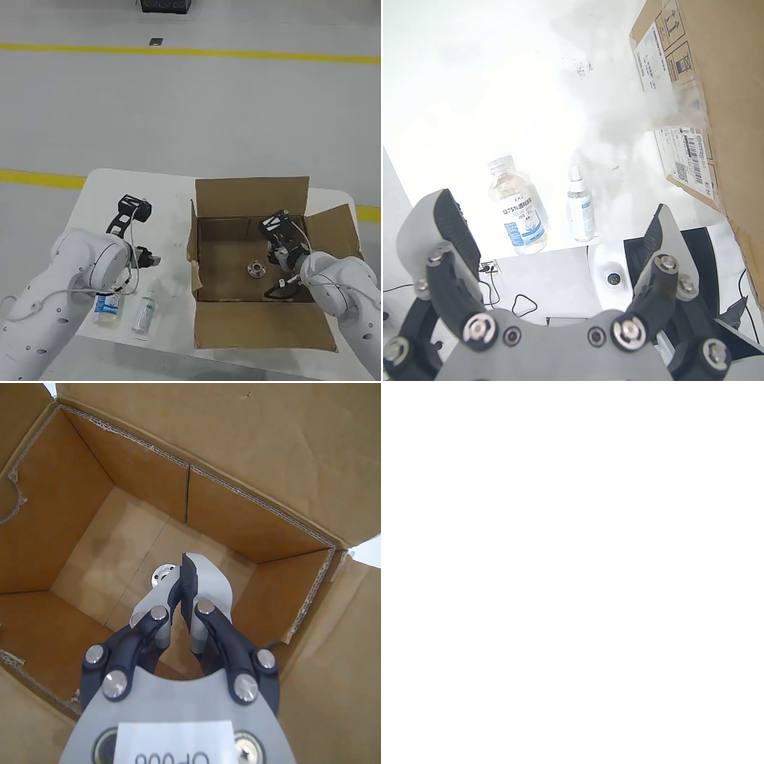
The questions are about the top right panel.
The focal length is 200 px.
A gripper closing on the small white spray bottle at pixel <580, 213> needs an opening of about 3.8 cm.
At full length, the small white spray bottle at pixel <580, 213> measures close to 13.9 cm.
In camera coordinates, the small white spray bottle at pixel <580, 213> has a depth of 34.8 cm.
